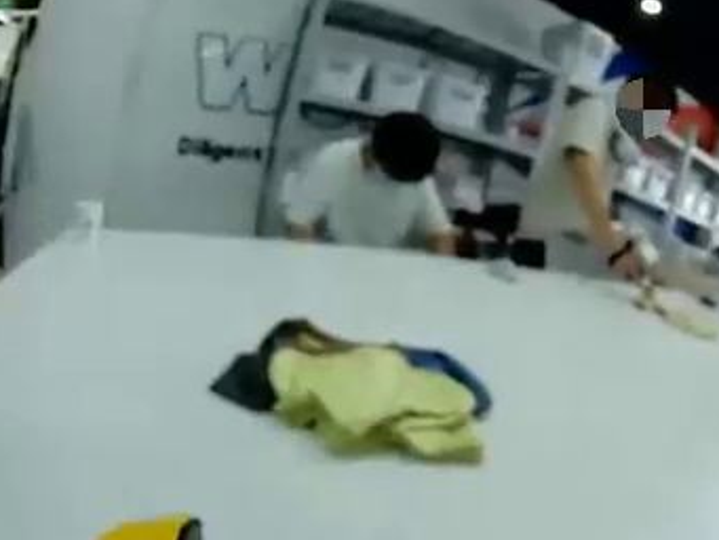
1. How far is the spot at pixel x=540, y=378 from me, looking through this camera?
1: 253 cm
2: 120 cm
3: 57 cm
3
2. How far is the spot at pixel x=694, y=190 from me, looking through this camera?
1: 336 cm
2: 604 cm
1
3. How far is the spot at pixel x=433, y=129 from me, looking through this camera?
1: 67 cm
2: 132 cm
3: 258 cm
2
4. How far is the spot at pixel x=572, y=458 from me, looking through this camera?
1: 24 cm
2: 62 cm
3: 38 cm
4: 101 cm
3
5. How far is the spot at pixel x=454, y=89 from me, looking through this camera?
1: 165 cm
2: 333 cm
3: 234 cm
3
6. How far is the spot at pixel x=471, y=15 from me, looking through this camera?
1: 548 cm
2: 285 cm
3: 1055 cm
2
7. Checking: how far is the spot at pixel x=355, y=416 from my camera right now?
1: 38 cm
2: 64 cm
1
